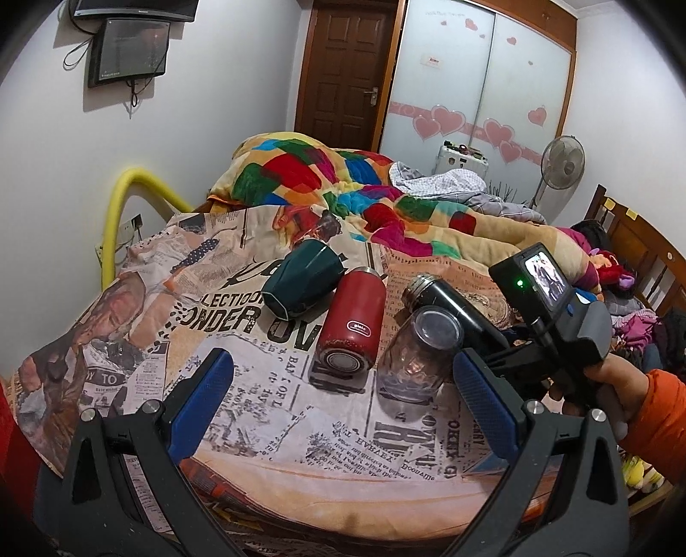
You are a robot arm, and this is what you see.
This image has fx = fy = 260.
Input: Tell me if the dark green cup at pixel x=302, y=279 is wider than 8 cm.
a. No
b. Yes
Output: a
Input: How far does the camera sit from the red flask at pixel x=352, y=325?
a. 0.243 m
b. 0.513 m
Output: a
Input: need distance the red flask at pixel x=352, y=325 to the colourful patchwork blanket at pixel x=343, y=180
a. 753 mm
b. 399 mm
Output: a
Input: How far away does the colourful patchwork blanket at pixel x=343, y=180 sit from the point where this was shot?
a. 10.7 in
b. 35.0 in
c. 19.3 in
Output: b
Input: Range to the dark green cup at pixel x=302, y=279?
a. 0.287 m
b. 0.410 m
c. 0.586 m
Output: a
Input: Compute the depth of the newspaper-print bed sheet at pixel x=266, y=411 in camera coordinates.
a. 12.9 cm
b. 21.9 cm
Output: b
